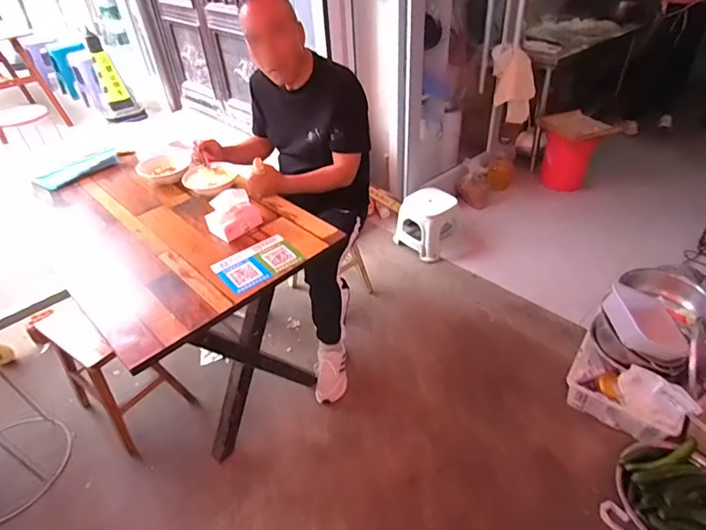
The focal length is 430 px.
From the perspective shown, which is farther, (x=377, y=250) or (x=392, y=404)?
(x=377, y=250)

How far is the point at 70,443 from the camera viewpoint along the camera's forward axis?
1625mm

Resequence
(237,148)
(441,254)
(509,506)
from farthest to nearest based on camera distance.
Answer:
(441,254) → (237,148) → (509,506)

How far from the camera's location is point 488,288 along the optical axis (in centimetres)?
201.7

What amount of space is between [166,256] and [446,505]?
1.078 meters

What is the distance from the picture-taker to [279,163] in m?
1.635

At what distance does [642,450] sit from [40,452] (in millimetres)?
2011

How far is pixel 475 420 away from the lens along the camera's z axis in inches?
59.58

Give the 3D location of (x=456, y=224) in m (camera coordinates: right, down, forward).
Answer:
(0.549, -0.216, 2.230)

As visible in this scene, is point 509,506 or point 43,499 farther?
point 43,499

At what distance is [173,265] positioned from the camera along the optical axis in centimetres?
115.3

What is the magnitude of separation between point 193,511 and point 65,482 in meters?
0.509

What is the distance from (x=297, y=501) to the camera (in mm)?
1384

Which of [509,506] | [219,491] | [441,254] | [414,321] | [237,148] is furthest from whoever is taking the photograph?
[441,254]

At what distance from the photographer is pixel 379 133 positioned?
8.051 feet

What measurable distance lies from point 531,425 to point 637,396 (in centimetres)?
36.3

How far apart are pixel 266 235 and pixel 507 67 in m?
1.839

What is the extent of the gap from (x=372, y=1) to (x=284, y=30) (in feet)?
3.643

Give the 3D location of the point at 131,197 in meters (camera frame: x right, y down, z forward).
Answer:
(-0.689, -0.213, 1.413)

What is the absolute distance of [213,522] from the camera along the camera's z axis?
134.7 centimetres

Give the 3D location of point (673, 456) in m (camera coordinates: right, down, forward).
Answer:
(0.973, 0.578, 1.231)

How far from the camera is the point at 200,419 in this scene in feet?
5.342

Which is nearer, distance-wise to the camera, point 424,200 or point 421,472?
point 421,472
